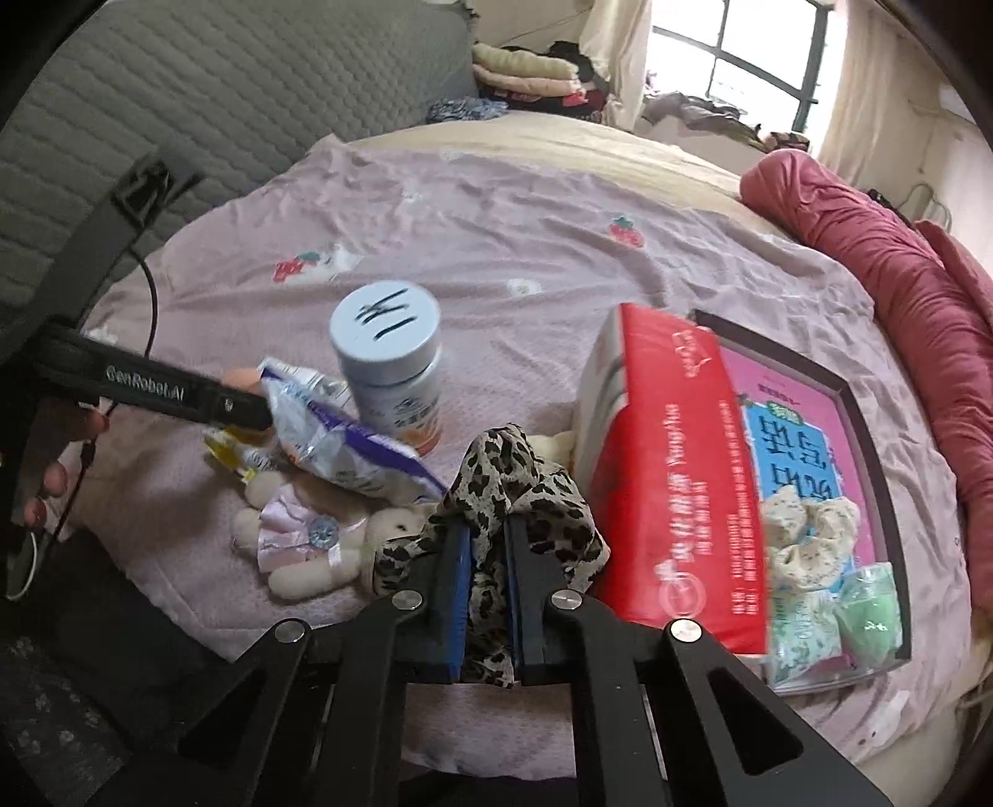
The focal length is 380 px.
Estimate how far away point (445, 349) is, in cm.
28.5
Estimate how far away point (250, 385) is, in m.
0.184
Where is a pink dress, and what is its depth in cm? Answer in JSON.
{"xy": [298, 537], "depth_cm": 15.9}
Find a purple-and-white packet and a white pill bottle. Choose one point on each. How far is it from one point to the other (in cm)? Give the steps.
Purple-and-white packet: pixel (348, 441), depth ≈ 14.5 cm
White pill bottle: pixel (388, 367), depth ≈ 15.0 cm
Gap in the image plane ≈ 3.4 cm
Depth gap = 15.0 - 14.5 = 0.5 cm
Total distance = √(gap in the image plane² + depth gap²) = √(3.4² + 0.5²) = 3.4 cm
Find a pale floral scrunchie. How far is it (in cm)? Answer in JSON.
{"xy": [807, 534], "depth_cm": 15.9}
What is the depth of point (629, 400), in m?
0.152
